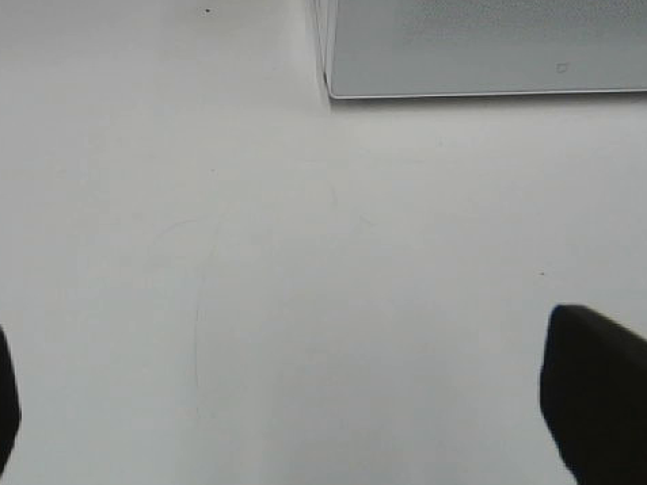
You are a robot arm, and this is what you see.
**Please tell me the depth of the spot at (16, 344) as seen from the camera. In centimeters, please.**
about 39.7 cm

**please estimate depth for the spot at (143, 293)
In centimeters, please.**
about 42.4 cm

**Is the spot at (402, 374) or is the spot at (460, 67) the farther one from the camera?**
the spot at (460, 67)

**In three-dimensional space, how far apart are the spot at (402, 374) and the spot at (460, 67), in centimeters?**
about 24.8 cm

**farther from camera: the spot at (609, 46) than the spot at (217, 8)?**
no

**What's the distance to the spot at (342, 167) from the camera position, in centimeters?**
about 50.3 cm

